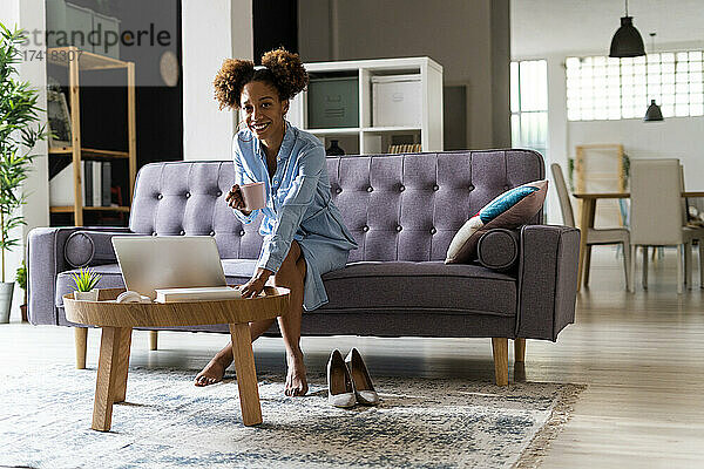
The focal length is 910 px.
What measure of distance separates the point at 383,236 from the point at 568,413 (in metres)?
1.31

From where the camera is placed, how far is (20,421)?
8.51 ft

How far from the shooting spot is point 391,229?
3742mm

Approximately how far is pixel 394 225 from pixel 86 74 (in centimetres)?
363

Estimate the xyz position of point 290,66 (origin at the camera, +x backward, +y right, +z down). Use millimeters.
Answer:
(-3059, -206, -564)

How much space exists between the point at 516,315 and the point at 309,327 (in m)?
0.73

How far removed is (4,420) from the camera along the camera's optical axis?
2.61 meters

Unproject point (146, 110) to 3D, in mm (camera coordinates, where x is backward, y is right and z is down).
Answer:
(-6984, -1576, -947)

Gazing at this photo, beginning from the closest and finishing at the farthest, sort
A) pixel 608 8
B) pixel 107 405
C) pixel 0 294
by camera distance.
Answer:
pixel 107 405 → pixel 0 294 → pixel 608 8

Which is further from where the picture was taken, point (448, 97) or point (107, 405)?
point (448, 97)

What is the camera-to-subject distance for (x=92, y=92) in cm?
655

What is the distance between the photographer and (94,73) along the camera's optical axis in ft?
21.4

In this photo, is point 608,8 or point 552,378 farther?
point 608,8

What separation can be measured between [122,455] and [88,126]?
467 centimetres

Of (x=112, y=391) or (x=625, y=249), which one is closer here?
(x=112, y=391)

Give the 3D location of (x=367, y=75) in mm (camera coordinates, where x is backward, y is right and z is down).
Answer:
(-5629, 98, -981)

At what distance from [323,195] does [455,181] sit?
0.70 meters

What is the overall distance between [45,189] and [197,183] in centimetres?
195

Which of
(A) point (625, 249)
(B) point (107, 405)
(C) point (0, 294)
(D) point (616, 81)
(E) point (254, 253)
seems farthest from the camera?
(D) point (616, 81)

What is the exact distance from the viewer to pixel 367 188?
12.5 feet

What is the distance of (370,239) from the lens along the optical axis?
12.3 feet

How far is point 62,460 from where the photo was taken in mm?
2188

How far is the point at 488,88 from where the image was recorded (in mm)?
6746
